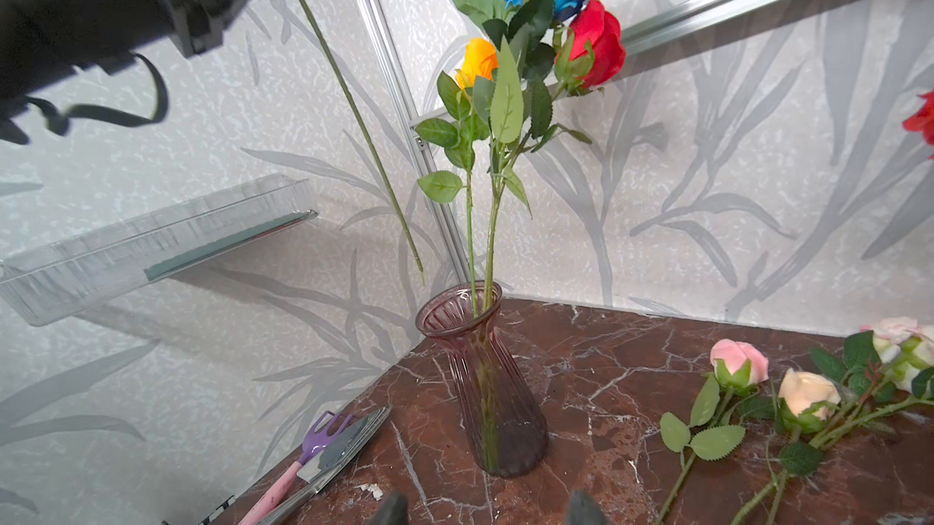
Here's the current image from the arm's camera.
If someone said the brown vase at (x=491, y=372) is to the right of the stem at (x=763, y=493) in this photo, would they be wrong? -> yes
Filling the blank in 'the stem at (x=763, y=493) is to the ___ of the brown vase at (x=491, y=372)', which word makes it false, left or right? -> left
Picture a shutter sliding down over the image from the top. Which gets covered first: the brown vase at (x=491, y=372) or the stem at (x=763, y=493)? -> the brown vase
